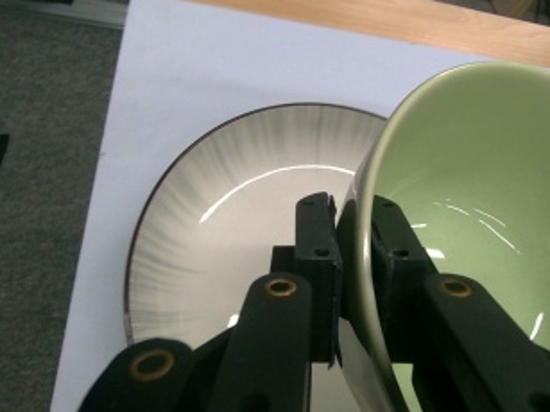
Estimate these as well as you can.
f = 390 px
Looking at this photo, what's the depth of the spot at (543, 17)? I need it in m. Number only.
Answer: 1.490
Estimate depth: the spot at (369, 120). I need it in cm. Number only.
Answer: 20.5
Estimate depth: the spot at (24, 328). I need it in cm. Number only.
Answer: 71.6
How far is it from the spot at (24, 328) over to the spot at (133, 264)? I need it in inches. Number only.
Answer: 28.2
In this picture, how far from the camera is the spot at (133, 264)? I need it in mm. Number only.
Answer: 146
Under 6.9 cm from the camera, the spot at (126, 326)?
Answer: No.
